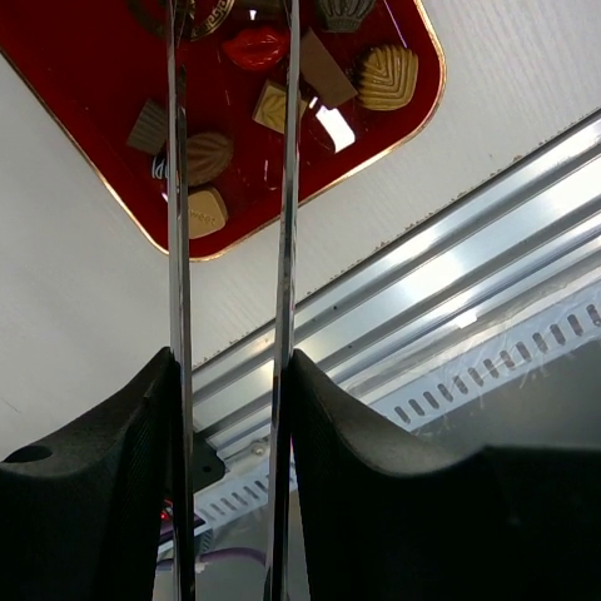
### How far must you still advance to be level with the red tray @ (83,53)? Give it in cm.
16.5

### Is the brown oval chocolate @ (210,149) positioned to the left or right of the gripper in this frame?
left

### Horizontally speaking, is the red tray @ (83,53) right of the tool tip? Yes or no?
no

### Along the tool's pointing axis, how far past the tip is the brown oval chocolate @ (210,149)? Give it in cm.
13.0

